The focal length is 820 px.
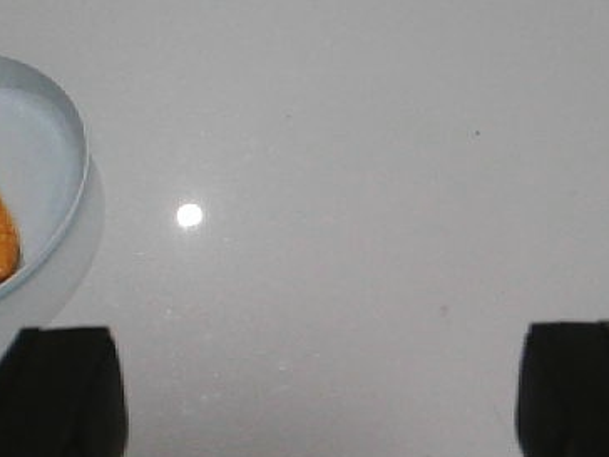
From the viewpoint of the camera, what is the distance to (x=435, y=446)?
1.276ft

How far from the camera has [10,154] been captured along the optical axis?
0.480 m

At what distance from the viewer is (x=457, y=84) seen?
1.642 feet

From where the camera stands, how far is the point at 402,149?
0.475 metres

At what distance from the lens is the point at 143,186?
1.528 ft

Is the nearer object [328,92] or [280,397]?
[280,397]

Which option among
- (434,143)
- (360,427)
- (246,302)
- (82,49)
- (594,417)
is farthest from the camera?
(82,49)

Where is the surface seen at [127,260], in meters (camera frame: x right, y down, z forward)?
(-0.094, 0.017, 0.442)

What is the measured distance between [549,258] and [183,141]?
21.6cm

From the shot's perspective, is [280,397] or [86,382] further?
[280,397]

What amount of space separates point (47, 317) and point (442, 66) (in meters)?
0.274

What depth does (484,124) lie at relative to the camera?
48.3 centimetres

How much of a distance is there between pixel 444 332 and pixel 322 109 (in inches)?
6.11

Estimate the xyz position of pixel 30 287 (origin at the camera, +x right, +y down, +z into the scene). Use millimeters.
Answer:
(-143, 30, 435)

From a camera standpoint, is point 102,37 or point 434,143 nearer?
point 434,143

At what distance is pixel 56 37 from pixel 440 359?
0.317 metres

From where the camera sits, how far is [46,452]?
0.087m

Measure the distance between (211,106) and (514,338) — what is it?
0.220 meters

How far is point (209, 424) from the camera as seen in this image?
0.396 meters

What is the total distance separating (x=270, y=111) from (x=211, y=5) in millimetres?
100

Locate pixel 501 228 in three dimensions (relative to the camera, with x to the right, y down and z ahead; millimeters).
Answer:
(106, 0, 447)

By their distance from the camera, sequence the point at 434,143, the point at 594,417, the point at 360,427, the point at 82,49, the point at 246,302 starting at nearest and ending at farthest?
the point at 594,417 → the point at 360,427 → the point at 246,302 → the point at 434,143 → the point at 82,49

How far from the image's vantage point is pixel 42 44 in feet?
1.719
